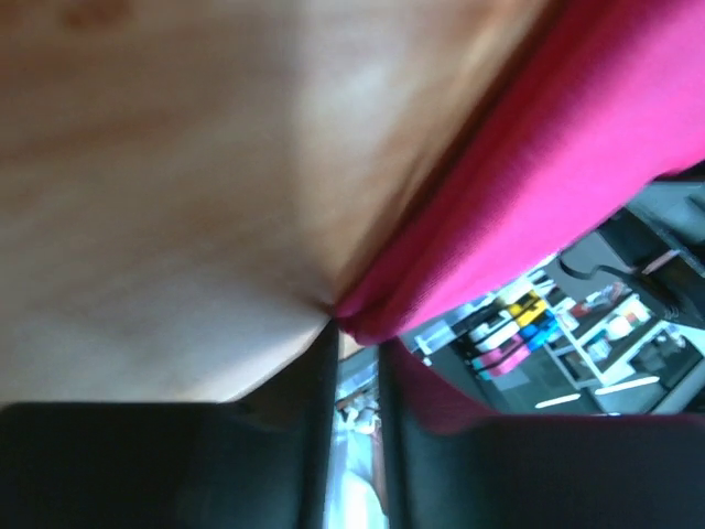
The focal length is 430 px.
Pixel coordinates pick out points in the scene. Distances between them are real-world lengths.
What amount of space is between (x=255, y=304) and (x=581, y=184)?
82 mm

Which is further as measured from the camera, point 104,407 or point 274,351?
point 274,351

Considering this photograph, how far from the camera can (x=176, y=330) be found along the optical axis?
0.247ft

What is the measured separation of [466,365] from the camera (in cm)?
400.5

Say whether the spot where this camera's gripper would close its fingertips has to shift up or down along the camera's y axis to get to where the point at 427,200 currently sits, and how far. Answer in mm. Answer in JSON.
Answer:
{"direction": "up", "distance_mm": 35}

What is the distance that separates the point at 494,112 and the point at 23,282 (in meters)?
0.068

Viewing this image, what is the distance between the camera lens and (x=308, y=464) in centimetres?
6.1

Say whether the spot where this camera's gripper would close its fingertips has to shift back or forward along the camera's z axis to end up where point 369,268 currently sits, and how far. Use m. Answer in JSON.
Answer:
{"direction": "back", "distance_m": 0.033}

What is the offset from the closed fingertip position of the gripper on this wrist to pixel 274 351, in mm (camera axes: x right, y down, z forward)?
(-27, 7, -6)

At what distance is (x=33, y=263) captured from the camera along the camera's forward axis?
40 millimetres

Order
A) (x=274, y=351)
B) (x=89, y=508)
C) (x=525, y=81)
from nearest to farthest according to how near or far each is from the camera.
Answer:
(x=89, y=508)
(x=525, y=81)
(x=274, y=351)

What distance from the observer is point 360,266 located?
0.364 ft

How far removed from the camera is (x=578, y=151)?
0.263 feet

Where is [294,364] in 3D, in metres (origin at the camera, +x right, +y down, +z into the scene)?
(-0.015, 0.022, 0.100)

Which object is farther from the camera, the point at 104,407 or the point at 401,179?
the point at 401,179

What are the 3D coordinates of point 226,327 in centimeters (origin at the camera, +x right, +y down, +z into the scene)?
(-2.8, 1.3, 9.1)

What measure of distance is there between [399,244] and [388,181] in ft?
0.105

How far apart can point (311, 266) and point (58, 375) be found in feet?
0.152

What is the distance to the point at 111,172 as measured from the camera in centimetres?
3.7

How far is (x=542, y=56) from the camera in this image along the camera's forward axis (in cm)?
6.2

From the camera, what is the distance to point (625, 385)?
354.8 cm

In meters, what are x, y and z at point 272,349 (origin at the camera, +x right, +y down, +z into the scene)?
(-0.028, 0.027, 0.139)

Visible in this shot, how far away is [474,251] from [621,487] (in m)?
0.066

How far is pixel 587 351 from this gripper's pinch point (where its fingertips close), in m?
4.100

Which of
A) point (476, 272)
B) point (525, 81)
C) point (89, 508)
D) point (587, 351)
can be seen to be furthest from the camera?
point (587, 351)

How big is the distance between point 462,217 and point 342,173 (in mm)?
32
